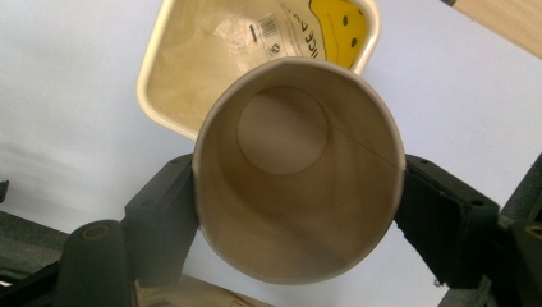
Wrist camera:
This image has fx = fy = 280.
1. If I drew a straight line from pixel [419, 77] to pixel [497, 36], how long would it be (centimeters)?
11.2 cm
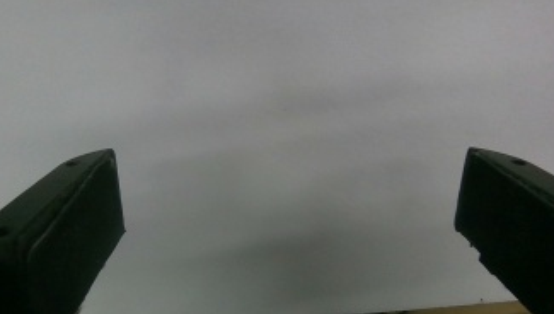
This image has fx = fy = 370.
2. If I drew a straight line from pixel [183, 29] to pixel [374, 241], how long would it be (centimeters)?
12.0 cm
